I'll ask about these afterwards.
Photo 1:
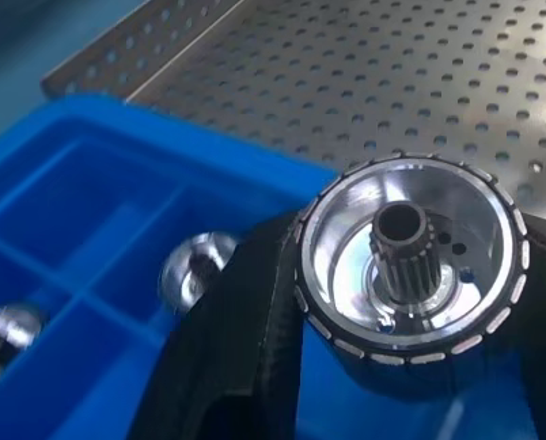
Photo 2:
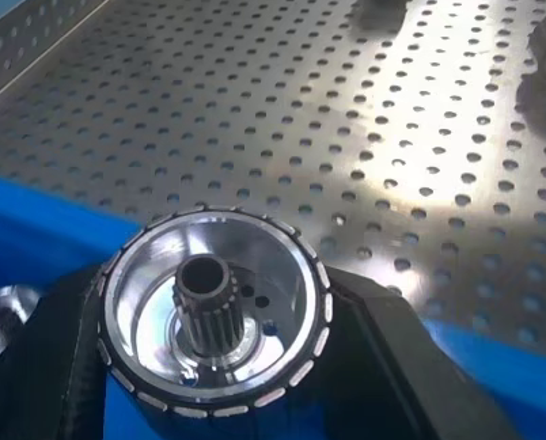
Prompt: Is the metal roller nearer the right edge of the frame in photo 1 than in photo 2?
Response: Yes.

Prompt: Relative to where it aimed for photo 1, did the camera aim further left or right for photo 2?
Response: Right.

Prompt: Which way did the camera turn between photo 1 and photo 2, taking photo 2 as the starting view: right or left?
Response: Left.

